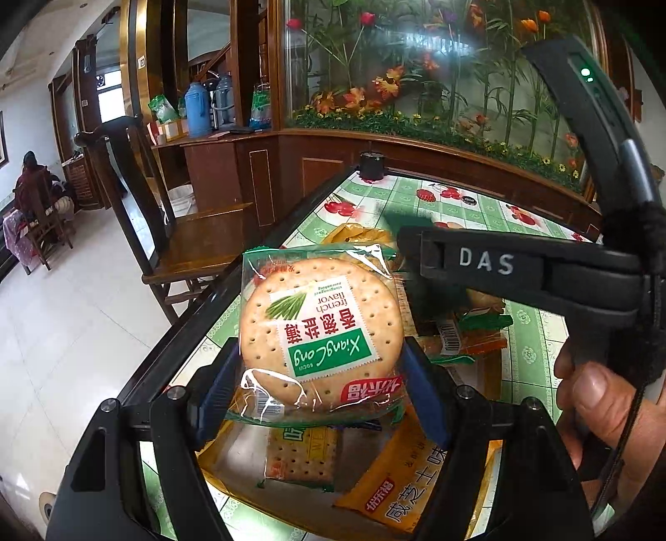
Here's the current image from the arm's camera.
Input: camera to the spot at column 133, row 270 longer than camera to the round cracker packet at column 319, row 329? Answer in JSON.
Output: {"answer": true}
Input: Let me know the depth of the spot at column 224, row 258. Answer in m. Answer in JSON.
Output: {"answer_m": 0.782}
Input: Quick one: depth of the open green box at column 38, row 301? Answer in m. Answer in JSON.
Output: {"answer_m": null}
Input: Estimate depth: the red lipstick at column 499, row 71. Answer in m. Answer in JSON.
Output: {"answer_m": null}
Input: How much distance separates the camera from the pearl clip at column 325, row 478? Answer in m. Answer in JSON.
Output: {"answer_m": null}
